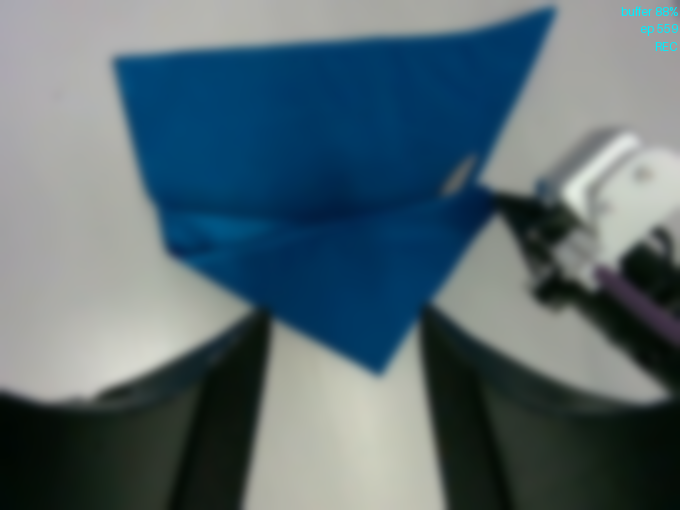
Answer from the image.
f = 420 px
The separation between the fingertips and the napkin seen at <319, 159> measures 26.9 cm.
